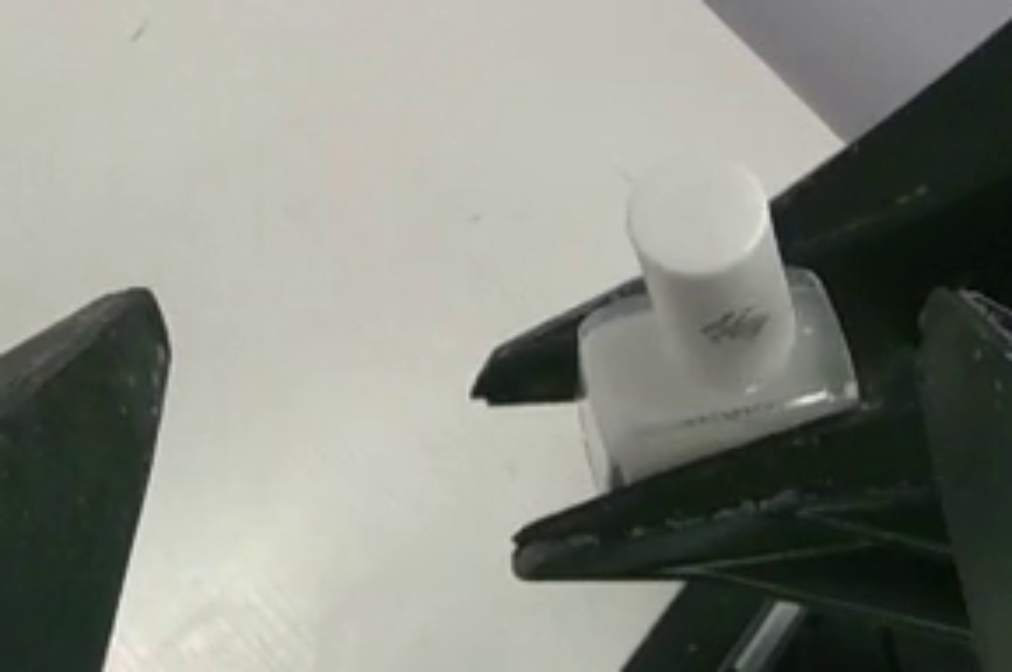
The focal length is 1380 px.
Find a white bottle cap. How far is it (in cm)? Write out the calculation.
Pixel: (702, 229)
Opposite edges: (649, 288), (779, 257)
Apparent span = sqrt((779 - 649)^2 + (288 - 257)^2) = 134 px
Physical span: about 1.6 cm
Distance = focal length * physical span / apparent span = 1380 * 1.6 / 134 = 16.5 cm
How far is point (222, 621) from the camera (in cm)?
51.2
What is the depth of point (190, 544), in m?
0.521
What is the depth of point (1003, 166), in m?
0.184
